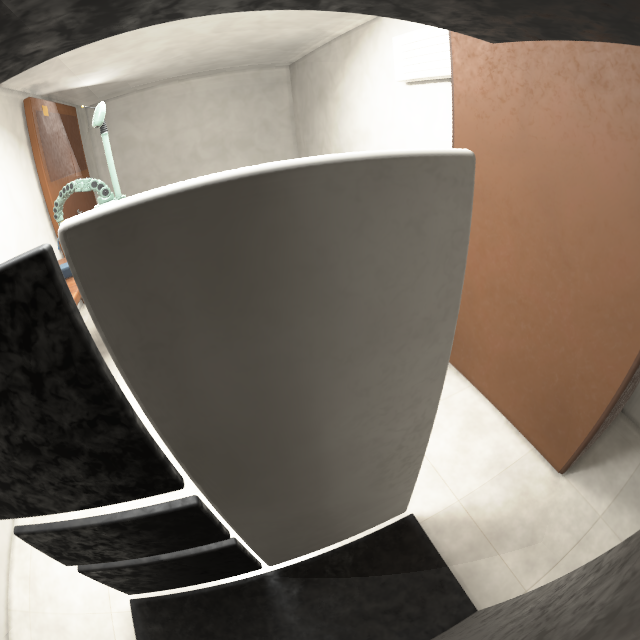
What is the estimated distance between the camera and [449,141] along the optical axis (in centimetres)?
246.3

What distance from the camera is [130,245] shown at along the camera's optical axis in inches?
14.04

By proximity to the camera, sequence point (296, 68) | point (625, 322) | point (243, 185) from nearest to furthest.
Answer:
1. point (243, 185)
2. point (625, 322)
3. point (296, 68)

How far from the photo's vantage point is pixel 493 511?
1259 mm

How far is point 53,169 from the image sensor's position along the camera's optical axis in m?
2.708

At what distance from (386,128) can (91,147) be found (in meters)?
5.202

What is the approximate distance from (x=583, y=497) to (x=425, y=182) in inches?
72.07

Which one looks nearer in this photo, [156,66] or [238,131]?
[156,66]

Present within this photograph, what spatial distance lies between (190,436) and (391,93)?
3.686 metres

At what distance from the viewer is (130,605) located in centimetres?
89.8

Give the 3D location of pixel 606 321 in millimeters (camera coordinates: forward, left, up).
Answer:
(971, -1155, -6)

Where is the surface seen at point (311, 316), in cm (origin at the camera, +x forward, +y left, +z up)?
(51.9, 1.3, 0.6)

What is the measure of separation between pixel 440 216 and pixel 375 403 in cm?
41.7

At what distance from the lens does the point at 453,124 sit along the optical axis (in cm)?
143.9

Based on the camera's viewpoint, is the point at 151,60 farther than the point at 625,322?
Yes

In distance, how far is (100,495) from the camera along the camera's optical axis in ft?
1.799

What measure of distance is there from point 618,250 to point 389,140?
9.922 ft

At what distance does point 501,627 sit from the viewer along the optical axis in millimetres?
408

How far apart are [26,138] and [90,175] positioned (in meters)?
2.374

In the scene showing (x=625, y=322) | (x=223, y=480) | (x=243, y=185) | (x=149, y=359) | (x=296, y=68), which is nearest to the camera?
(x=243, y=185)

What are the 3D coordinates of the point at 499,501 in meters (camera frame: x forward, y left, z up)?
(1.295, -0.894, -0.904)

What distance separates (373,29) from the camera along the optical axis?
264.0 cm

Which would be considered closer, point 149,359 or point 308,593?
point 149,359
